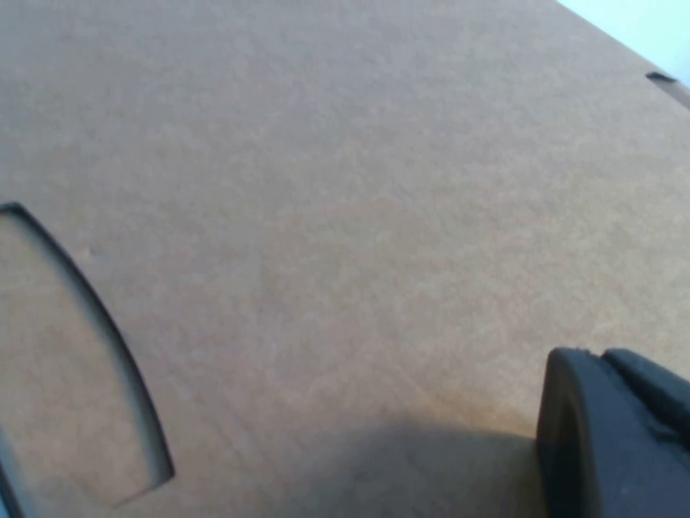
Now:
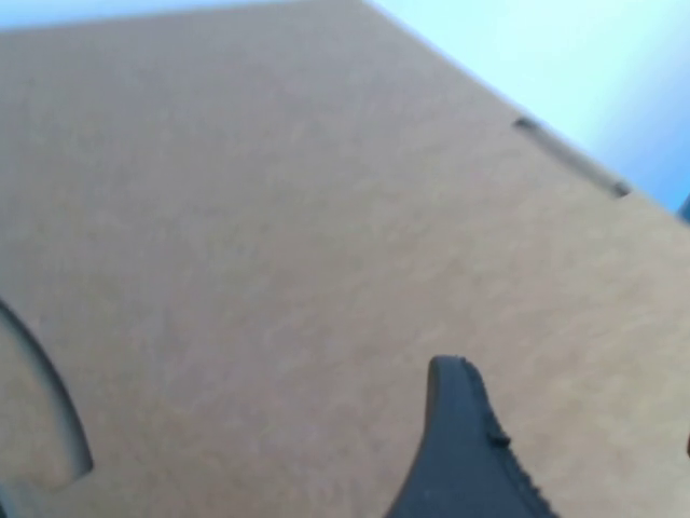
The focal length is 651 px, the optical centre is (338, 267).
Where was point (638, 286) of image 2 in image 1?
out of view
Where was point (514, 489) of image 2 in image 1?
on the gripper
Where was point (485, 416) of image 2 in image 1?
on the gripper
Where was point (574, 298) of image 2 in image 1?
out of view
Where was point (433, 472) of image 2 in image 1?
on the gripper
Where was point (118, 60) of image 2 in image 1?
out of view
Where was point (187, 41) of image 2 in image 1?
out of view
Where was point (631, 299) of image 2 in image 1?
out of view
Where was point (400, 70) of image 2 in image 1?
out of view
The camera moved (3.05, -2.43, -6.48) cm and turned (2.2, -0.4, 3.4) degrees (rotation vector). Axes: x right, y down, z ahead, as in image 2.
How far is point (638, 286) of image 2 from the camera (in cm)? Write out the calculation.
Same point in image 1: out of view, so can't triangulate
Estimated depth ~ 31.4 cm
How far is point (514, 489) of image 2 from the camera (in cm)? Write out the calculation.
Same point in image 1: it moves with the camera, so can't triangulate
Estimated depth ~ 7.0 cm
